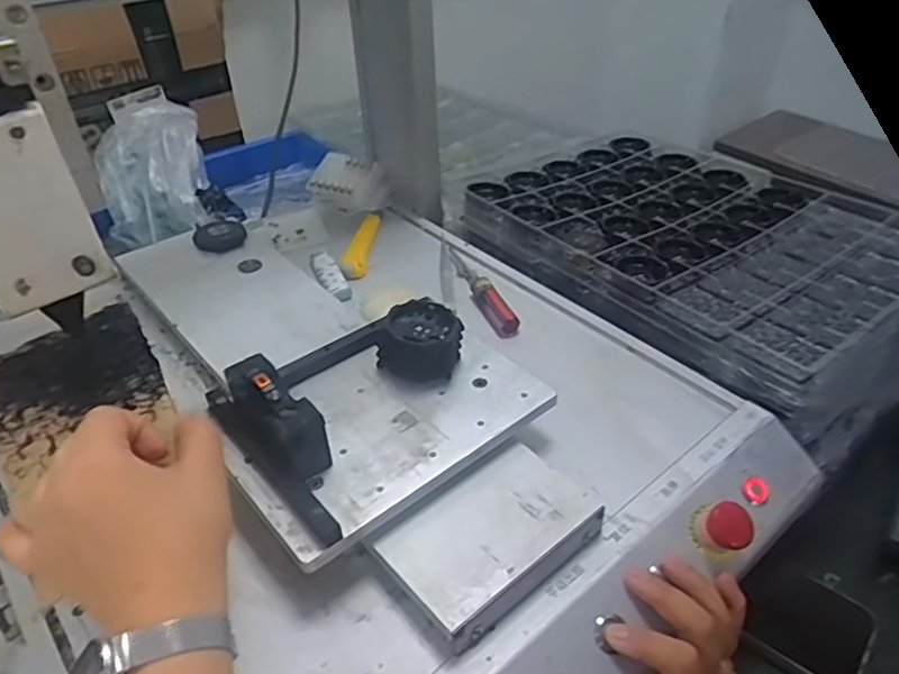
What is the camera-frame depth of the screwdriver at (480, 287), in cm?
62.8
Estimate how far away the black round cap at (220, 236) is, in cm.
66.9
